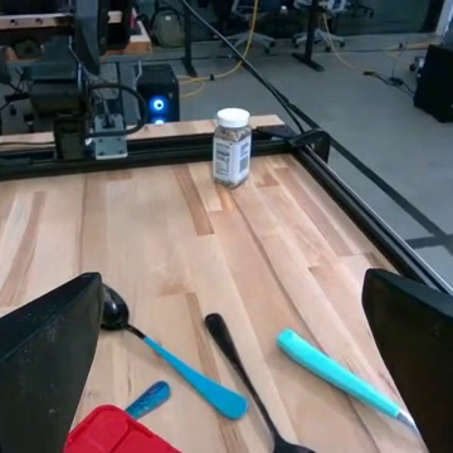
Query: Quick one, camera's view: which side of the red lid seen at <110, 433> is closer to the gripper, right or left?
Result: right
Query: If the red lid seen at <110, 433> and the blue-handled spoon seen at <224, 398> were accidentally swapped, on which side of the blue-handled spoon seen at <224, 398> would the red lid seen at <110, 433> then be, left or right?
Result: right
